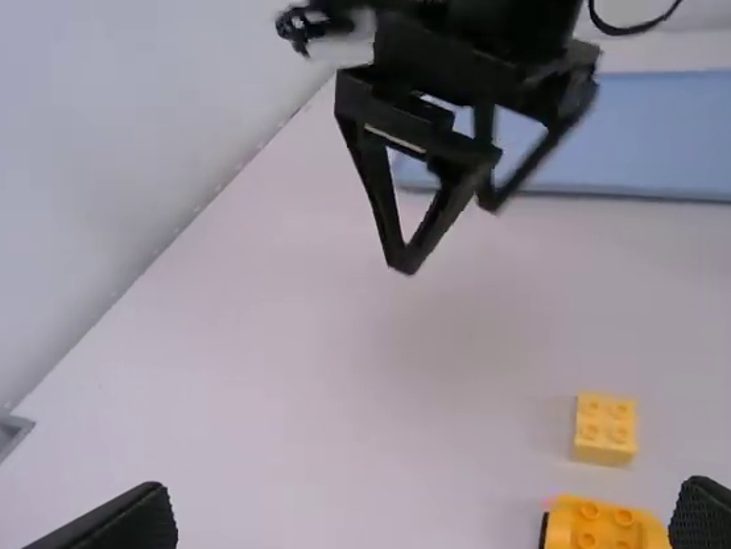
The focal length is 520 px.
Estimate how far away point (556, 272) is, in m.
0.422
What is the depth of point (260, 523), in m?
0.300
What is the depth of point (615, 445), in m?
0.287
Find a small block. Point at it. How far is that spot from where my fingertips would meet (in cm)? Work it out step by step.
Where the fingertips would meet: pixel (424, 508), depth ≈ 9.5 cm
Small block: pixel (606, 430), depth ≈ 29.3 cm
Ahead = object depth − fingertip depth = 29.3 − 9.5 = 19.8 cm
Right of the fingertips ≈ 10.5 cm
Down from the fingertips ≈ 2.8 cm
Distance = √(ahead² + right² + down²) = √(19.8² + 10.5² + 2.8²) = 22.6 cm
